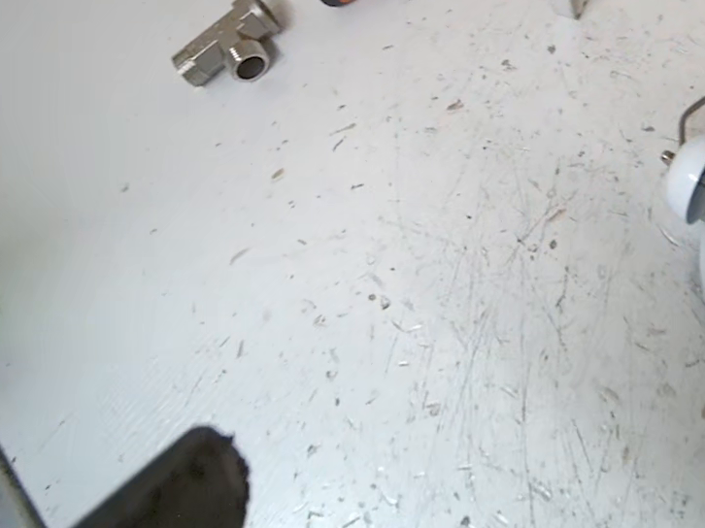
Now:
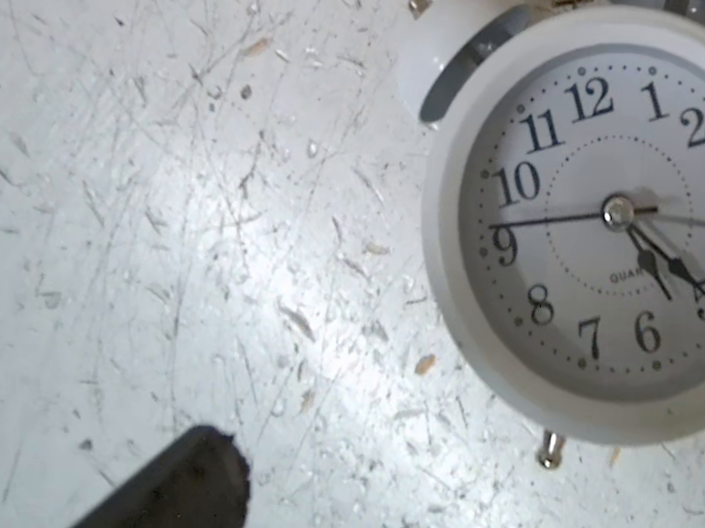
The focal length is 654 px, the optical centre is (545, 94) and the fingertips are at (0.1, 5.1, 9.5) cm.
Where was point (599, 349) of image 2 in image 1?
out of view
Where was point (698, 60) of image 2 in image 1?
out of view
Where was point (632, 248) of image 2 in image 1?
out of view
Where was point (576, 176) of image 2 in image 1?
out of view
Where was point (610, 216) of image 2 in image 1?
out of view
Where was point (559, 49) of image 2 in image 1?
out of view
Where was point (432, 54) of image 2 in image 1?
[688, 173]
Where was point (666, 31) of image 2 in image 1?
out of view
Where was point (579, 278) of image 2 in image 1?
out of view
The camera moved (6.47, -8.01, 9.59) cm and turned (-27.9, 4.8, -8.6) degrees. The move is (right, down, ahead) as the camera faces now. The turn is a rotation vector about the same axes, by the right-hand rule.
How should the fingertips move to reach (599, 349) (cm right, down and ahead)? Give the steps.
In image 1: out of view, so can't triangulate
Estimated depth ~ 13.6 cm
Right of the camera ~ 1.1 cm
Down from the camera ~ 5.0 cm
From the fingertips = (right, down, depth) - fingertips = (1.1, 5.0, 13.6) - (0.1, 5.1, 9.5) = (1.0, -0.1, 4.1) cm
Between the fingers? no
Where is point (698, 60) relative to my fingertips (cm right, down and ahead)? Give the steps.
In image 1: out of view, so can't triangulate
Estimated depth ~ 13.5 cm
Right of the camera = (x - centre x) * depth / focal length = (698 - 545) * 13.5 / 654 = 3.2 cm
Down from the camera = (y - centre y) * depth / focal length = (60 - 94) * 13.5 / 654 = -0.7 cm
From the fingertips = (right, down, depth) - fingertips = (3.2, -0.7, 13.5) - (0.1, 5.1, 9.5) = (3.1, -5.8, 4.0) cm
Between the fingers? no
